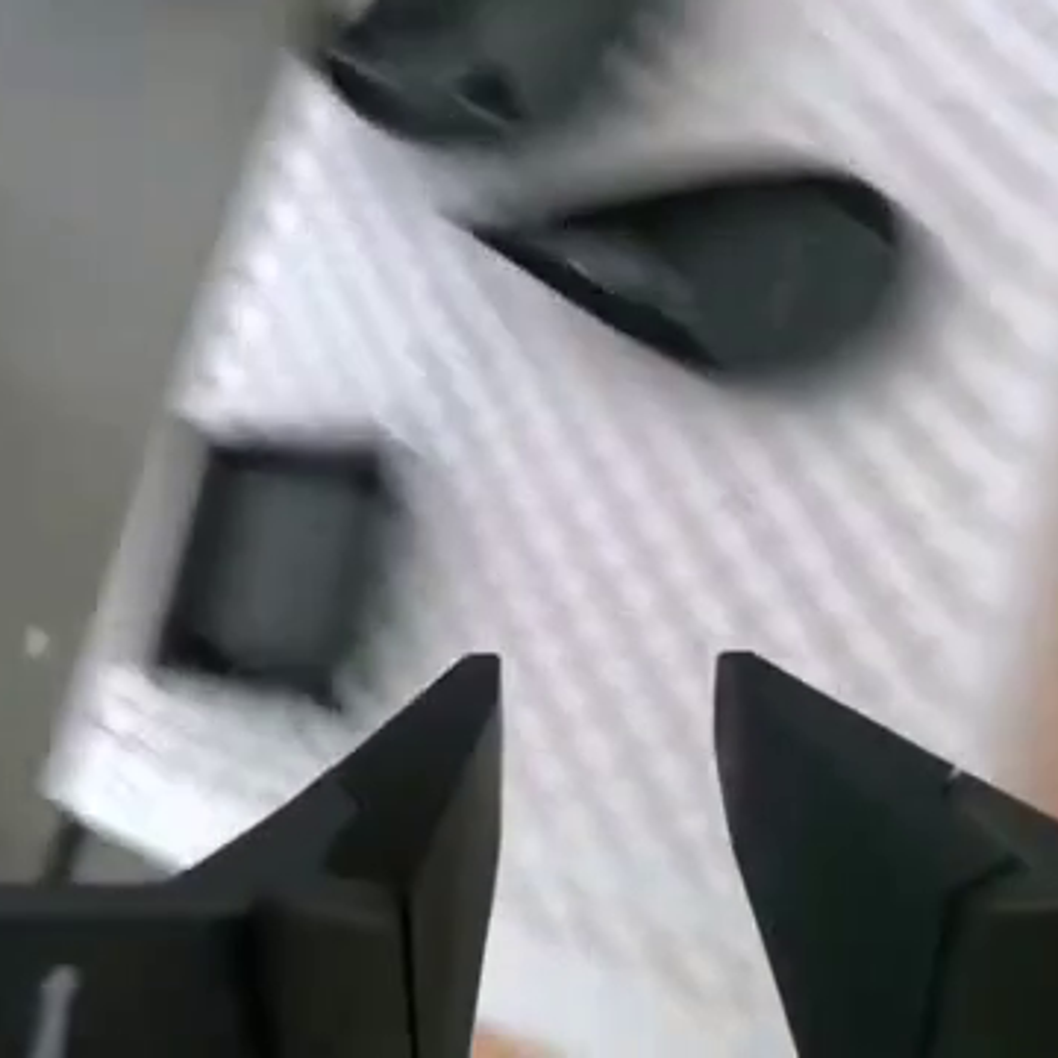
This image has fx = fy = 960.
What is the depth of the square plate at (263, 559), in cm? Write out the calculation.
True size ≈ 5.4 cm
Edge pixels: (251, 684), (310, 444)
Size in the image = √((310 − 251)² + (684 − 444)²) = 247 px
Depth = focal length × true size ÷ size in the image = 960 × 5.4 ÷ 247 = 21.0 cm
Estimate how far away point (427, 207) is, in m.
0.231
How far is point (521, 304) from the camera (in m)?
0.214
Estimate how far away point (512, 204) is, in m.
0.221
